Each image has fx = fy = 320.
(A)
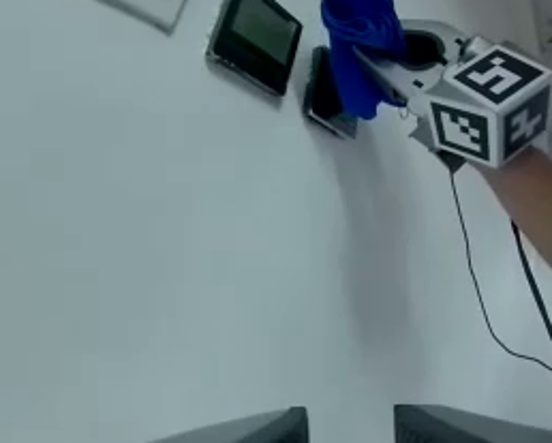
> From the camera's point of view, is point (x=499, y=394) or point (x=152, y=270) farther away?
Point (x=499, y=394)
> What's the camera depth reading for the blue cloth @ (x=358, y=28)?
Roughly 26.8 cm
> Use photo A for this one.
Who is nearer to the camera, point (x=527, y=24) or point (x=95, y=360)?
Point (x=95, y=360)
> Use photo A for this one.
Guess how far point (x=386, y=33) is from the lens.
Roughly 26.6 cm
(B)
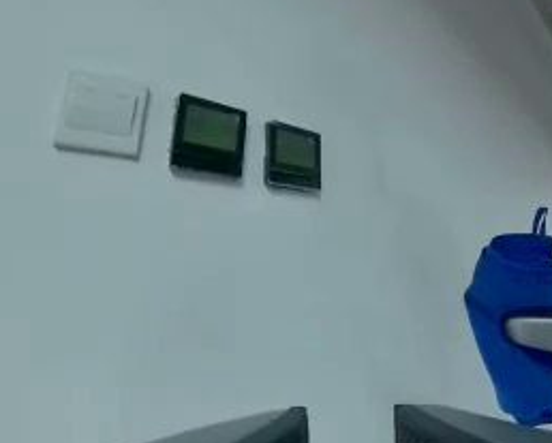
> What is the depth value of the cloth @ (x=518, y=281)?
Roughly 18.8 cm
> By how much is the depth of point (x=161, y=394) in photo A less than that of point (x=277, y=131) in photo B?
19.7 cm
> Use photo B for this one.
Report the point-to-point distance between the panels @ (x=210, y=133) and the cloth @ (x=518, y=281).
Roughly 35.2 cm
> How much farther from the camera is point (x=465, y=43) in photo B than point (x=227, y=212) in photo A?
54.9 cm
